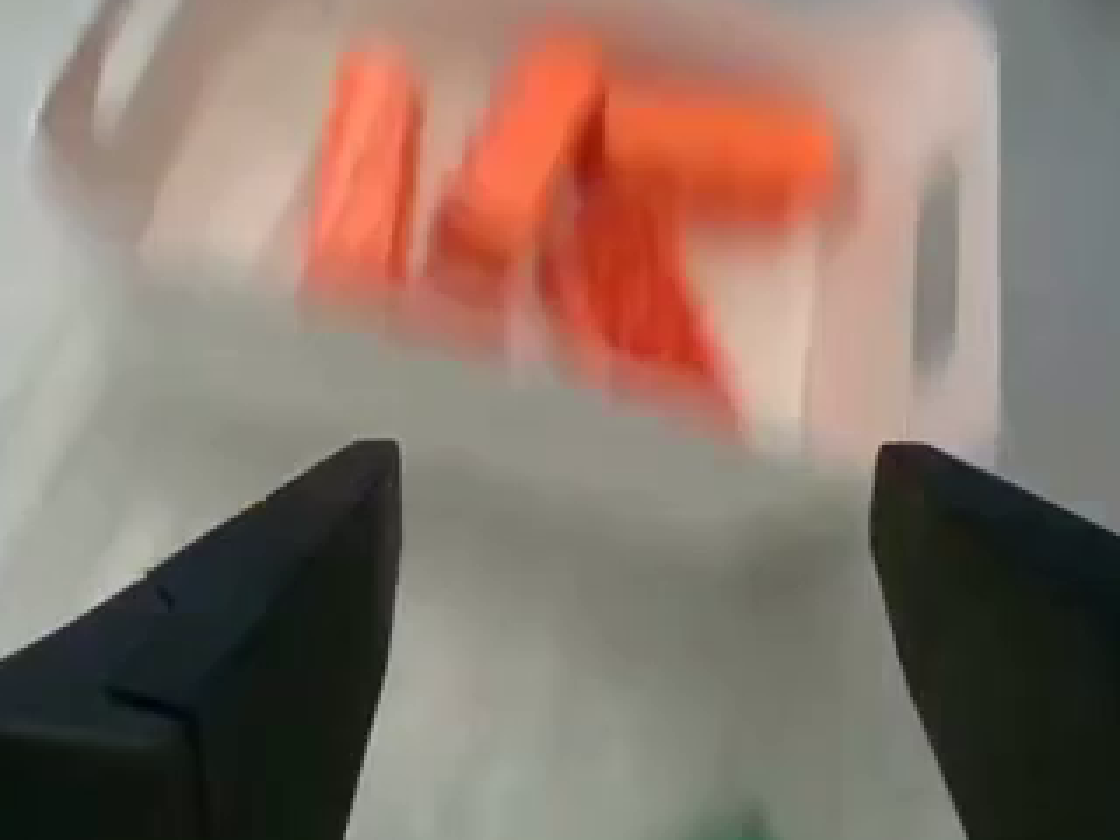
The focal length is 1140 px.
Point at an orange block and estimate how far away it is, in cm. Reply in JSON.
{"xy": [369, 145], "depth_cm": 27.6}
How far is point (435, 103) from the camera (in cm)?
32.5
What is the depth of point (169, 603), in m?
0.07
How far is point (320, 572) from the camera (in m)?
0.08
